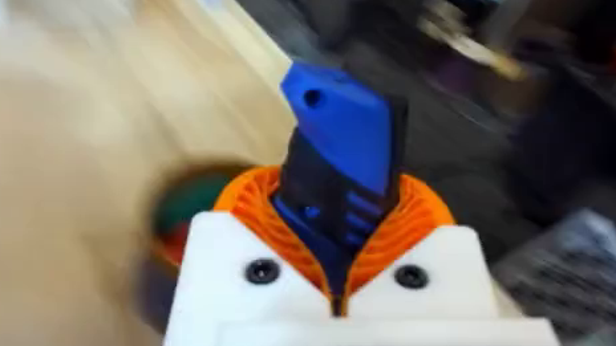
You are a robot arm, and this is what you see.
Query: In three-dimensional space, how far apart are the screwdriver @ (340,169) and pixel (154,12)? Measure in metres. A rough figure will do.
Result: 0.73 metres.
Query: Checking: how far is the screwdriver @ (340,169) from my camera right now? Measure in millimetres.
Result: 157 millimetres.
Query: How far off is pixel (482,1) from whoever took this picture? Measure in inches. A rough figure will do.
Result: 112 inches.
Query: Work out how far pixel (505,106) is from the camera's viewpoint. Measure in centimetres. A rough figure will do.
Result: 293 centimetres.
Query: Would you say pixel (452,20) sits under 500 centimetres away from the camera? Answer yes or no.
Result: Yes.
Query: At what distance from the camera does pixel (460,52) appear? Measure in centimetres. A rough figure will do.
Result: 279 centimetres.
